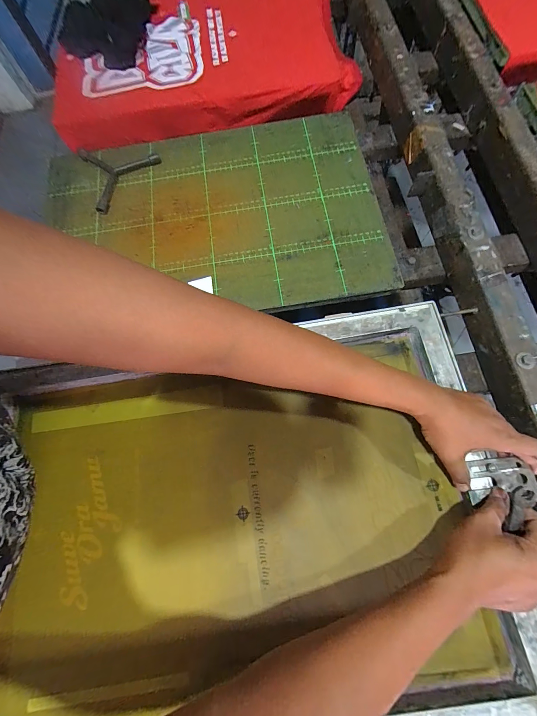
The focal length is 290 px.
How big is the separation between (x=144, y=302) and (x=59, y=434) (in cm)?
33.0

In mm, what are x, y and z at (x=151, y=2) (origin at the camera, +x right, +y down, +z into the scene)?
(-285, -863, 699)

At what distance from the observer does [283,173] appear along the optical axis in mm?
533

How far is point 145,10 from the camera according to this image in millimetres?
701

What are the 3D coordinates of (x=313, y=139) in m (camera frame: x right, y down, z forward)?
(0.088, -0.427, 0.564)

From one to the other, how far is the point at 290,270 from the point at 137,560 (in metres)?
0.462

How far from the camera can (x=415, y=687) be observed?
309mm

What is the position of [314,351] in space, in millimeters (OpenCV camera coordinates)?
(44, -7, 277)

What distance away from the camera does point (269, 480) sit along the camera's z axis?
0.383 meters

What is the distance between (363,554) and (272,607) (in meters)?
0.125

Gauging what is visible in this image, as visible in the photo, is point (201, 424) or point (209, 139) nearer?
point (201, 424)

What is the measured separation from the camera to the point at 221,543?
1.186 ft

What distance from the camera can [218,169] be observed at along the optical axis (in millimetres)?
539

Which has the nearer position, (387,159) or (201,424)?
(201,424)

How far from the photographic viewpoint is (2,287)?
16.0 centimetres

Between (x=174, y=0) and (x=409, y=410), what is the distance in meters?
1.028

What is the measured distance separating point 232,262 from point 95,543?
444 millimetres

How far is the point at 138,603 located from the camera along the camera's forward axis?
13.66 inches

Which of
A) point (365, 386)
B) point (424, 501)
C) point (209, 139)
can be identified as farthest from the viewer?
point (209, 139)

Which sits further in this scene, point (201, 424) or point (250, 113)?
point (250, 113)

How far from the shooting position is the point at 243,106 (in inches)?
23.29

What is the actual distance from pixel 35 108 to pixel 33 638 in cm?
256.4

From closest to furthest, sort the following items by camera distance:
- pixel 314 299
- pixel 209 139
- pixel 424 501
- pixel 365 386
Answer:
1. pixel 365 386
2. pixel 424 501
3. pixel 314 299
4. pixel 209 139
